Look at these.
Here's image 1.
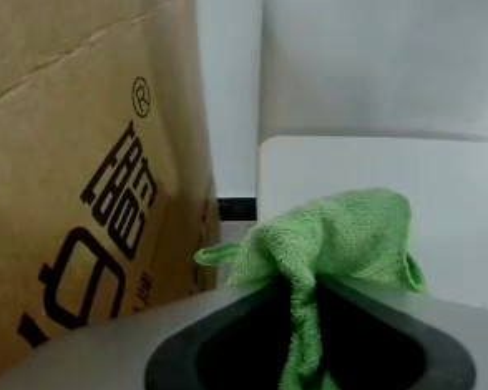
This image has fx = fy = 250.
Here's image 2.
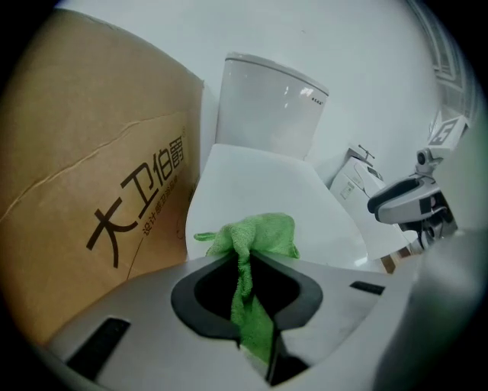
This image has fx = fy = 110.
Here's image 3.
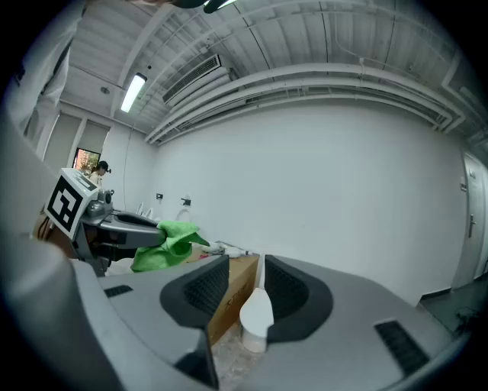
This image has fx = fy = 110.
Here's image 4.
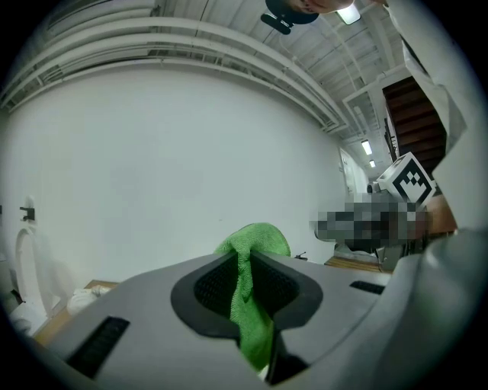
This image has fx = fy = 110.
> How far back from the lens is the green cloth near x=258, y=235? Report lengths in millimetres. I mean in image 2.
The estimated depth of the green cloth near x=258, y=235 from the camera is 115 millimetres.
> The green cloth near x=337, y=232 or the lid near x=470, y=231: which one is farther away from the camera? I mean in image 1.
Of the two, the green cloth near x=337, y=232 and the lid near x=470, y=231, the farther is the lid.
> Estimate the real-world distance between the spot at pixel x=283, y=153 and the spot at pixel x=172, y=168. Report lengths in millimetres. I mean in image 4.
A string stretched from the spot at pixel x=283, y=153 to the spot at pixel x=172, y=168 would measure 1084 millimetres.
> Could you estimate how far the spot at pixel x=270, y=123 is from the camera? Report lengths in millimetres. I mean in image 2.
The distance between the lens and the spot at pixel x=270, y=123 is 347 millimetres.
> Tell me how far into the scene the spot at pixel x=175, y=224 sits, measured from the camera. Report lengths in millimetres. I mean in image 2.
The spot at pixel x=175, y=224 lies at roughly 321 millimetres from the camera.
